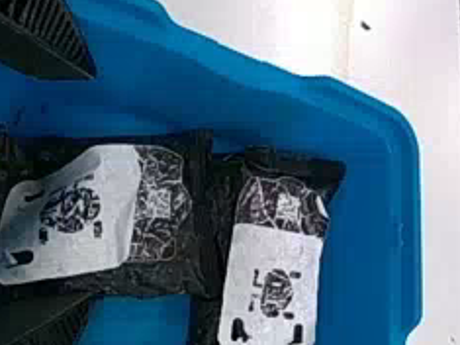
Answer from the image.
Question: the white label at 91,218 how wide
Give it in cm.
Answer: 5 centimeters

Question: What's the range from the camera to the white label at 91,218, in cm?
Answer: 18 centimeters

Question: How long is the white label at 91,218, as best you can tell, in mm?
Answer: 81 millimeters

